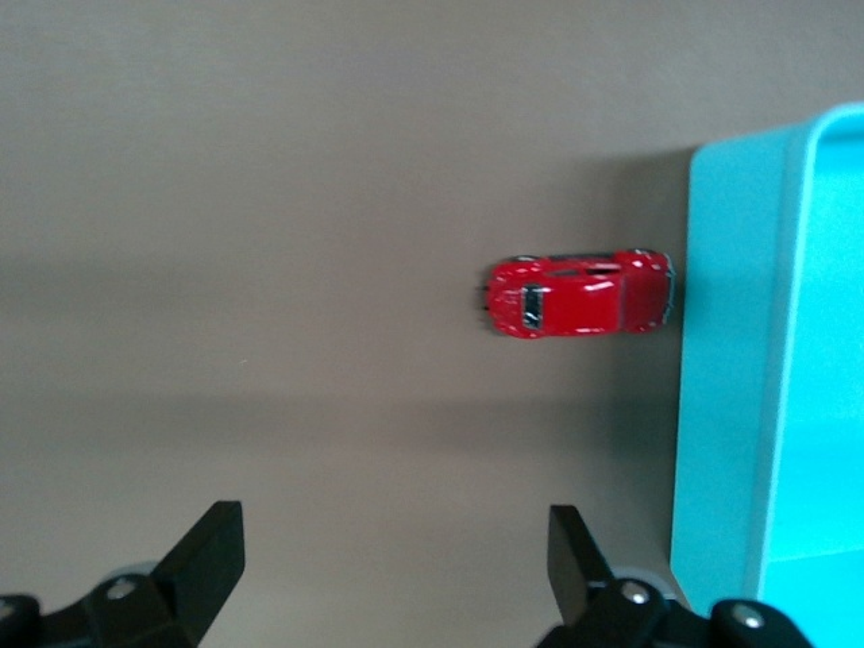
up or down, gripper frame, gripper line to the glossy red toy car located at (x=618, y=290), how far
0.064m up.
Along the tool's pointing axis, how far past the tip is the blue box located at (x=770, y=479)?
Around 0.079m.
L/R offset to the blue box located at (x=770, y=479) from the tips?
0.171m right.
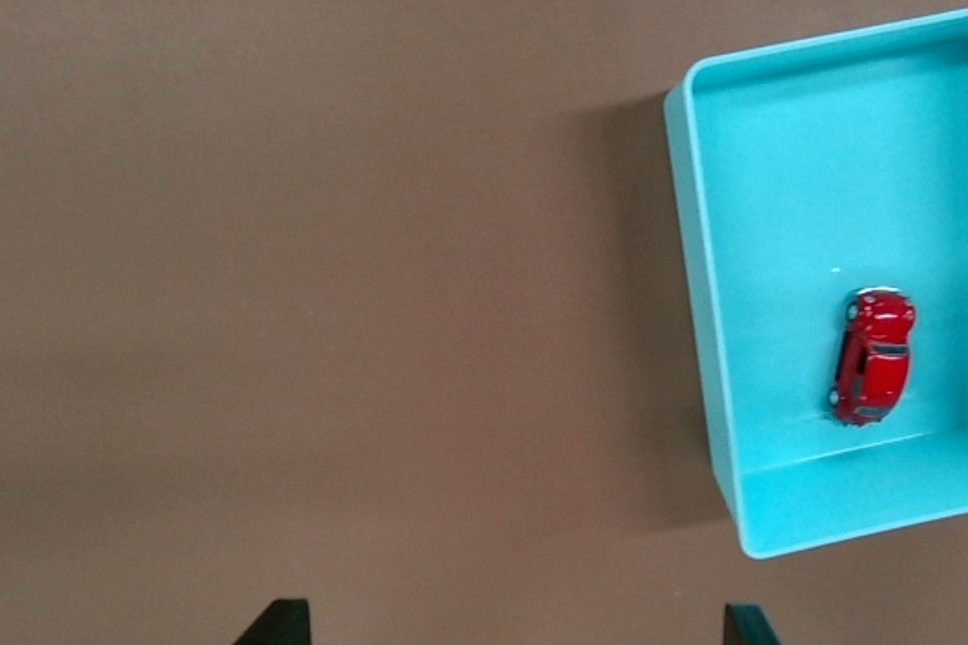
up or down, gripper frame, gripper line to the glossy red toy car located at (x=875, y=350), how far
0.028m up.
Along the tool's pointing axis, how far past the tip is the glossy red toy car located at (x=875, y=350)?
Around 0.354m.
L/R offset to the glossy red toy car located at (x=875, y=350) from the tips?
0.239m right.
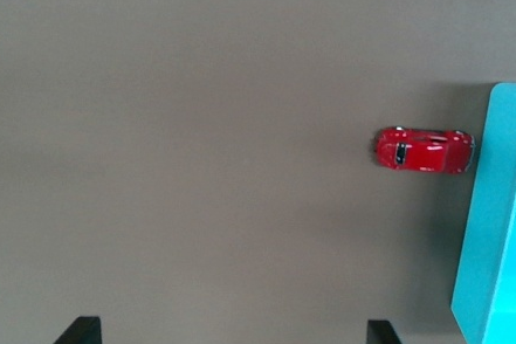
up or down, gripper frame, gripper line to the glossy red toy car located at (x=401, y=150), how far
0.037m up.
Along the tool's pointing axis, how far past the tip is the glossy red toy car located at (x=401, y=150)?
Around 0.330m.
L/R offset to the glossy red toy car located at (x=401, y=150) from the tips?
0.158m right.
